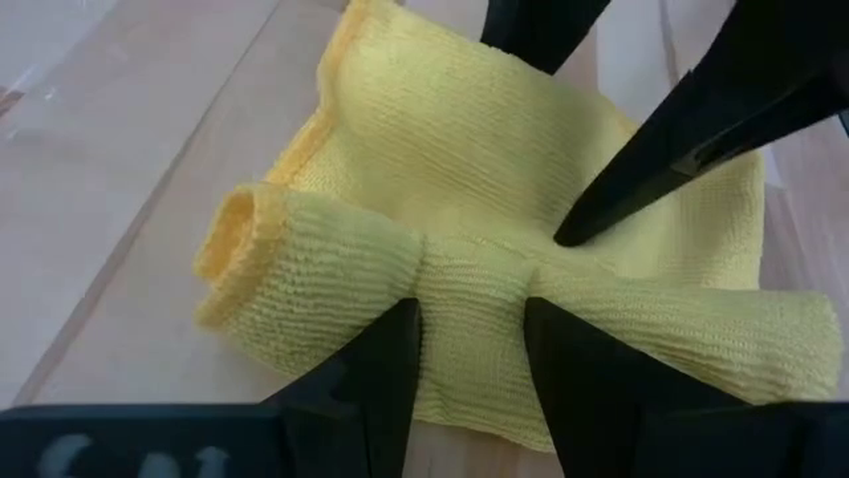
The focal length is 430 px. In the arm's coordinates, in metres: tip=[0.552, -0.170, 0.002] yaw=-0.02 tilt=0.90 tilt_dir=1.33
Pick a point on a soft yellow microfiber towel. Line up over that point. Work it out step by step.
Soft yellow microfiber towel: pixel (443, 158)
Spot straight below the gripper: (467, 318)
Offset right in the image ≈ -0.008 m
Offset up in the image ≈ 0.043 m
Image right, in the arm's axes = (cos(yaw), sin(yaw)) = (cos(-0.02), sin(-0.02)) = (1.000, -0.020)
Image up, in the arm's axes = (-sin(yaw), cos(yaw)) = (0.020, 1.000)
Move = offset right * image right + offset up * image up = -0.008 * (1.000, -0.020) + 0.043 * (0.020, 1.000) = (-0.007, 0.043) m
New position = tip + move = (0.552, -0.170) + (-0.007, 0.043) = (0.545, -0.127) m
Length of the move = sqrt((-0.007)^2 + 0.043^2) = 0.044 m
Already lined up (within 0.02 m)? 0.044 >= 0.02, so no
